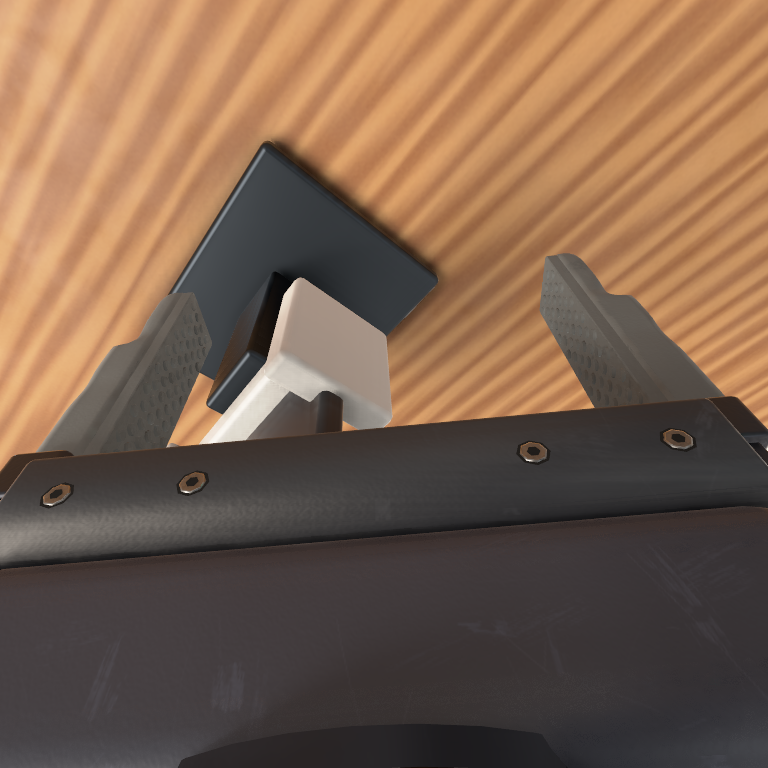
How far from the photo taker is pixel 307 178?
27.2 cm

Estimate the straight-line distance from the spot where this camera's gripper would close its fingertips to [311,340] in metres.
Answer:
0.031

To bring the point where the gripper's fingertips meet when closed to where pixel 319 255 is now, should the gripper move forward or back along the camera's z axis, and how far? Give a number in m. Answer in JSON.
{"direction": "forward", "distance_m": 0.137}

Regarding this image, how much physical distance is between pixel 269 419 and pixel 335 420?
0.053 m

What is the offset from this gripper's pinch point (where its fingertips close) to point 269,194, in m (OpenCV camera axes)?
(-0.060, -0.079, 0.114)

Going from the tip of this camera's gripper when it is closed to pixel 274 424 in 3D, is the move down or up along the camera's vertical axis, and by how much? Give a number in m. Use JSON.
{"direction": "down", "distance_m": 0.043}

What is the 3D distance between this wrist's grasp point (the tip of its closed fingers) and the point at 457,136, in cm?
16.2

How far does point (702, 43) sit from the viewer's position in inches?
9.85

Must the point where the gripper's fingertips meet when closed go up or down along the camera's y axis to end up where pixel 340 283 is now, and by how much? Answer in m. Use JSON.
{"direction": "up", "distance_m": 0.036}

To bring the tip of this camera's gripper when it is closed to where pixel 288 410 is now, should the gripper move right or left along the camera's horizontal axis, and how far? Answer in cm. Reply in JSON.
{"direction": "left", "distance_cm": 3.3}

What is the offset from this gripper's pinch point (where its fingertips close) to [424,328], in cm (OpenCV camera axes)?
(3.3, -1.2, 18.5)

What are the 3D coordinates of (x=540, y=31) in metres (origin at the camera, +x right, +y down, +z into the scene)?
(0.078, -0.175, 0.245)

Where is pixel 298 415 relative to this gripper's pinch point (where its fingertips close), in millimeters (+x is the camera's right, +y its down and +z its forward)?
(-27, 39, 19)

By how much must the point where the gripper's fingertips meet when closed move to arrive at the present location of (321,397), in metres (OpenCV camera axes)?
(-0.017, 0.032, 0.010)

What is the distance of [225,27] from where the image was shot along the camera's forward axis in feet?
0.783

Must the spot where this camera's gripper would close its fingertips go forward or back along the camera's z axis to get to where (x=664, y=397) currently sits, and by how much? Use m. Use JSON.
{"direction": "back", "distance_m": 0.064}

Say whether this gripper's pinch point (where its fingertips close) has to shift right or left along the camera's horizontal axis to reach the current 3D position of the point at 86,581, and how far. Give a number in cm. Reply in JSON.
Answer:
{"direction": "left", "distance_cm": 3.3}

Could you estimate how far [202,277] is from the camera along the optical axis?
0.999 feet
